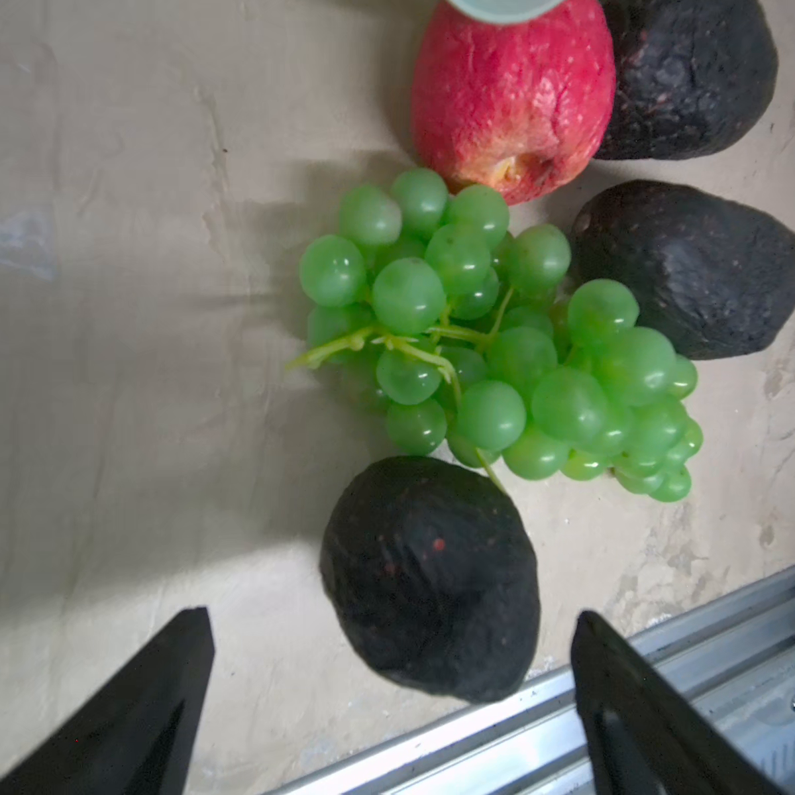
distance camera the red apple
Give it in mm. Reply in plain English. Its depth is about 109 mm.
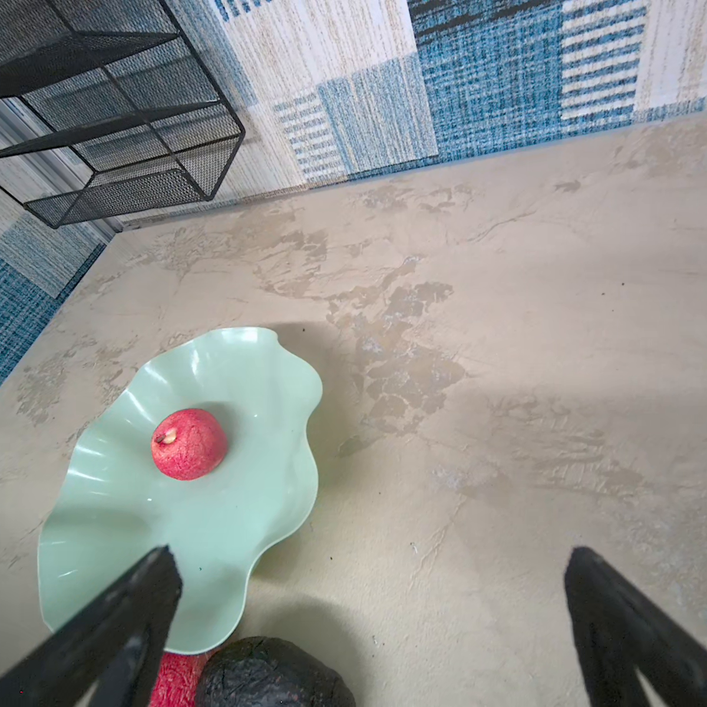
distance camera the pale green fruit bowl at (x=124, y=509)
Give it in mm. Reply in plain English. Its depth is about 329 mm.
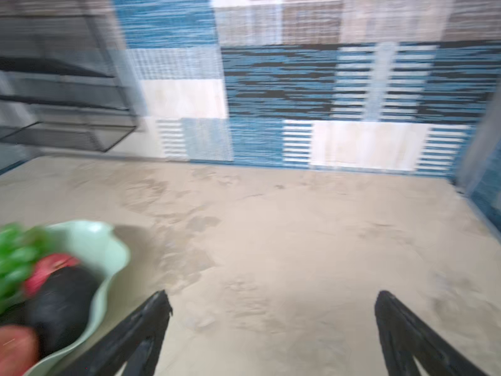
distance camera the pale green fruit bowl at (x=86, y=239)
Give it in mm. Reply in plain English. Its depth is about 312 mm.
